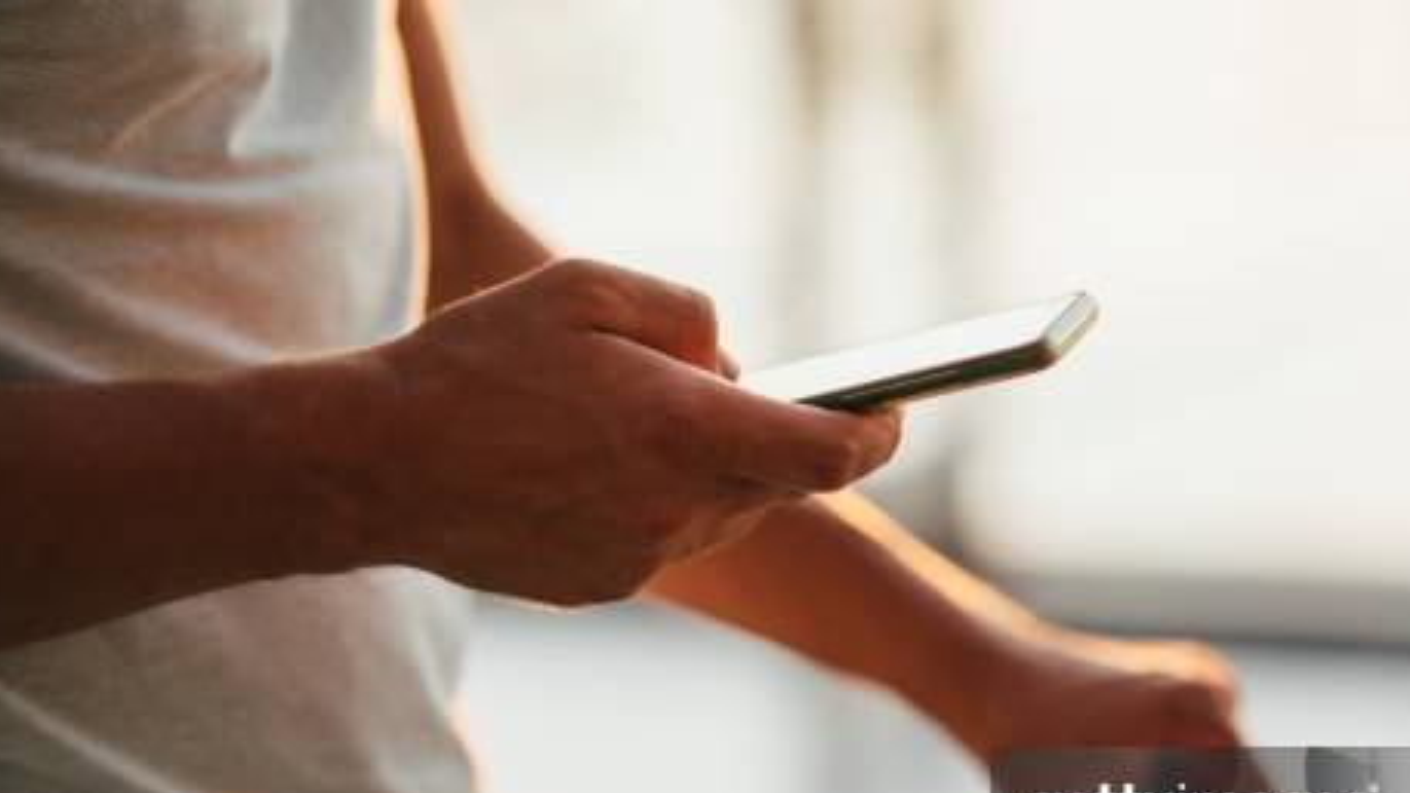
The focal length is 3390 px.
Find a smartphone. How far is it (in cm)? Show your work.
Location: (933, 359)
Endpoints: (745, 387), (1093, 322)
Apparent size = sqrt((1093 - 745)^2 + (387 - 322)^2) = 354 px
Physical size: about 9.8 cm
Depth = focal length * physical size / apparent size = 3390 * 9.8 / 354 = 93.8 cm
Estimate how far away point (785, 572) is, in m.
1.141
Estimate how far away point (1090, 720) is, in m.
1.062
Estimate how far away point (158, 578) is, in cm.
88.5
